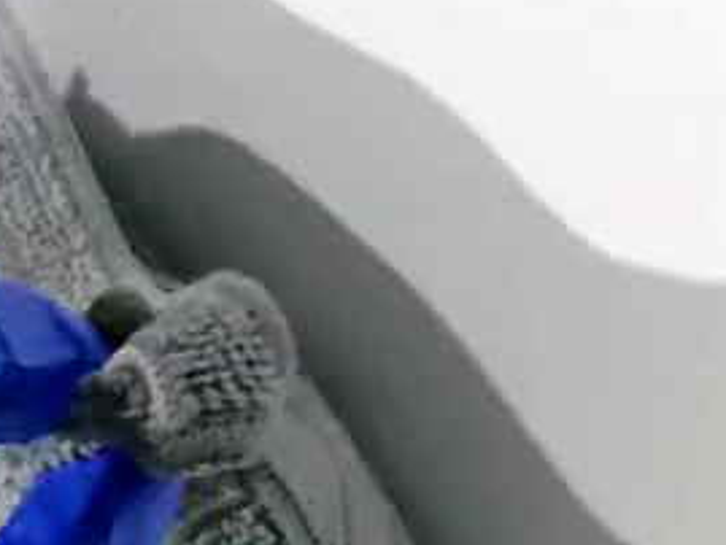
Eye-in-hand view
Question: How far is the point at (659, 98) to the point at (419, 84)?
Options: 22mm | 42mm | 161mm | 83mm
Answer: 42mm

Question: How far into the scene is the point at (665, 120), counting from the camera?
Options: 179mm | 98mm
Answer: 179mm

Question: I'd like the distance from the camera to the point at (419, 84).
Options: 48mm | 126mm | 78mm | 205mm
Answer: 205mm

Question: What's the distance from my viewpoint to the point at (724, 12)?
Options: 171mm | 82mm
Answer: 171mm

